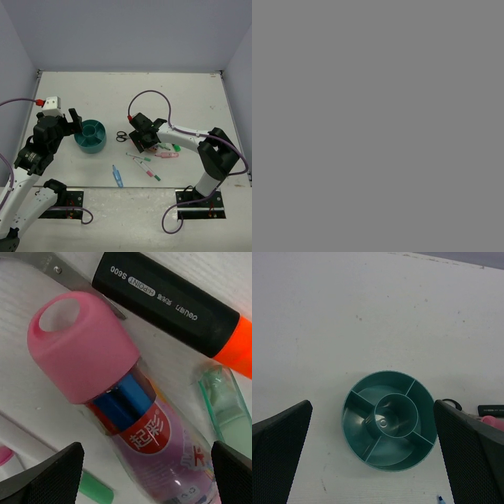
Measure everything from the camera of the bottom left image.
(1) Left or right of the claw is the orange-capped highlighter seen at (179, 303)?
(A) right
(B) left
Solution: A
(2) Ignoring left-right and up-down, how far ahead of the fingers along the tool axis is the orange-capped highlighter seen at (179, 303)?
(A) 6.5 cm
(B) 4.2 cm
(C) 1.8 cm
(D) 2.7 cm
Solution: B
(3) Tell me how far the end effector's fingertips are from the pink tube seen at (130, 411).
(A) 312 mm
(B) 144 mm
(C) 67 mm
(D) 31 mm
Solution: D
